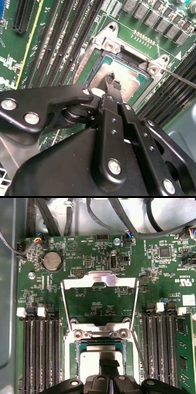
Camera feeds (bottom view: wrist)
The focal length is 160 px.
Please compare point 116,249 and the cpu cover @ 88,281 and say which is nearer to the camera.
cpu cover @ 88,281
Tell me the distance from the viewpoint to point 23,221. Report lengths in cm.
19.3
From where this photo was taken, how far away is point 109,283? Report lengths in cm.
12.7
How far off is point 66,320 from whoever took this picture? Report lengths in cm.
17.2
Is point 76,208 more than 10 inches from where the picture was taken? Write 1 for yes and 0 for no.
0
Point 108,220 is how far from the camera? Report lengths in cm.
19.9
